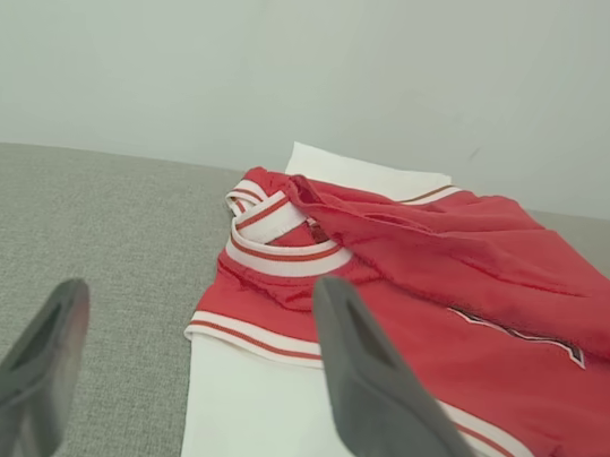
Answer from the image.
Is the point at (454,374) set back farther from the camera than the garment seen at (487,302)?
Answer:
no
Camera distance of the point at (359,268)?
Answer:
32.0 centimeters
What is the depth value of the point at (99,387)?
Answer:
23.2 centimeters
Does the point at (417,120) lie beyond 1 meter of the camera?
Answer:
no
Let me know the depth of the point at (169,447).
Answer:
21.5 centimeters
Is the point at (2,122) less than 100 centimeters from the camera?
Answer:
yes
